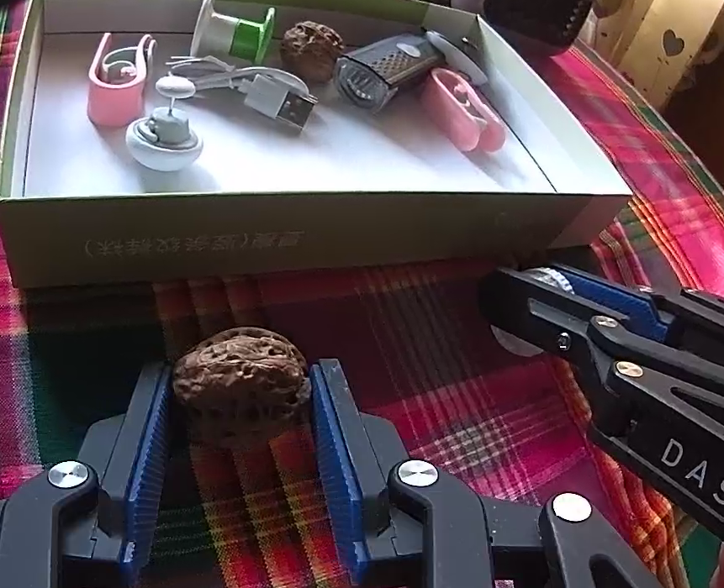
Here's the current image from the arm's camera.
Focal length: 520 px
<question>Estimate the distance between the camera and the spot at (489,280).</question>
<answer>About 16.6 cm.</answer>
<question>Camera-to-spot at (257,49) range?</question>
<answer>About 19.2 cm.</answer>
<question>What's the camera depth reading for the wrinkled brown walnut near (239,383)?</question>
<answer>About 10.6 cm.</answer>
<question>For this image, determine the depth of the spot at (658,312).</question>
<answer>About 16.0 cm.</answer>
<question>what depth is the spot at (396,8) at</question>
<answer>About 25.1 cm.</answer>
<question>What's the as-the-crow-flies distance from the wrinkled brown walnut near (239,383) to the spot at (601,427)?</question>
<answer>About 7.9 cm.</answer>
